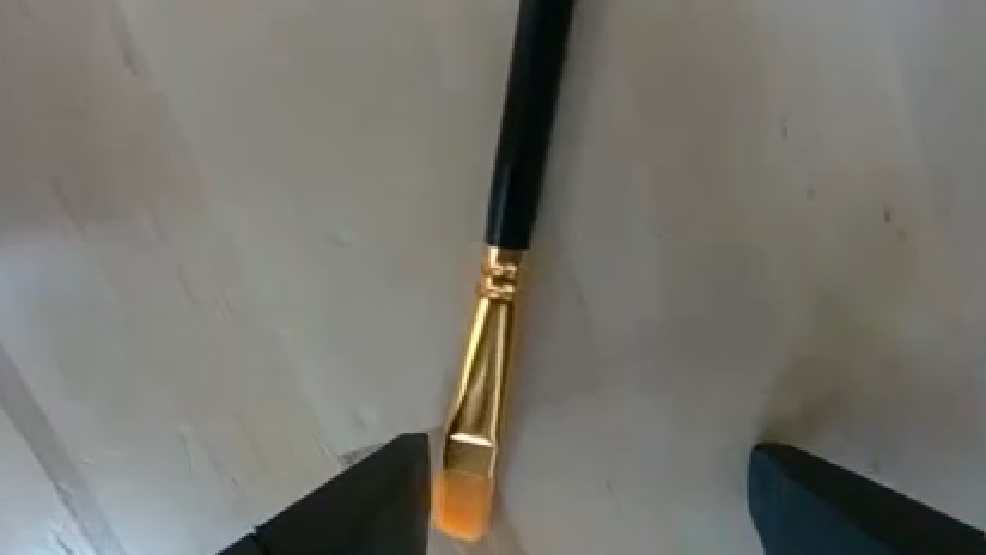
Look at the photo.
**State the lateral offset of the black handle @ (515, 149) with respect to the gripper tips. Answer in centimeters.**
Left: 1.1 cm.

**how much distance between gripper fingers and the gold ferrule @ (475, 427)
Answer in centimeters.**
1.9 cm.

